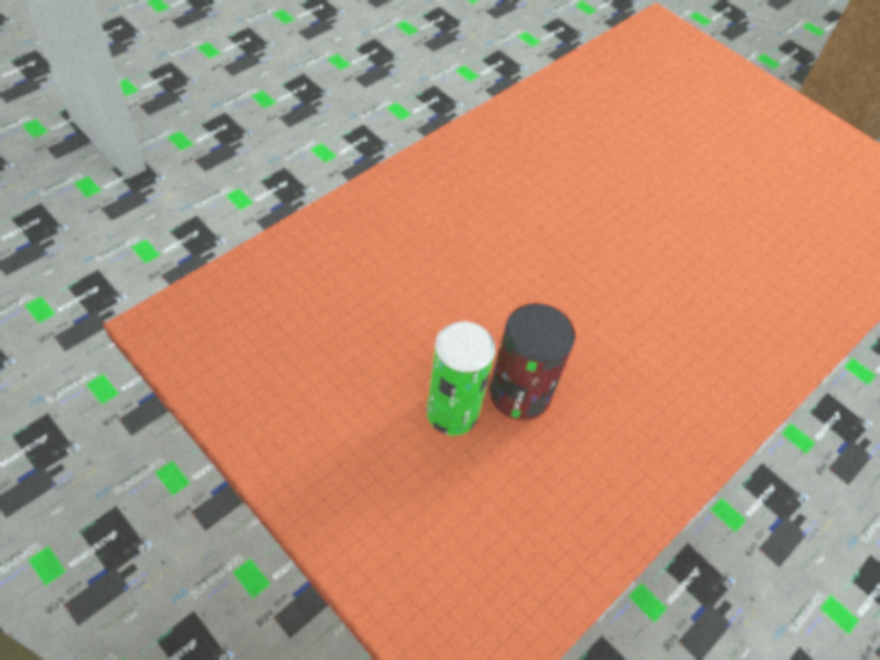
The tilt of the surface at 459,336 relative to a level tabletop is 0 deg.
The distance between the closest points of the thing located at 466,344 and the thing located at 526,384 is 0.7 inches.
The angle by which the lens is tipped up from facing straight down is 34 deg.
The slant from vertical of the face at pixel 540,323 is 90 deg.
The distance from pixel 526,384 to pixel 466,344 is 3.4 inches.
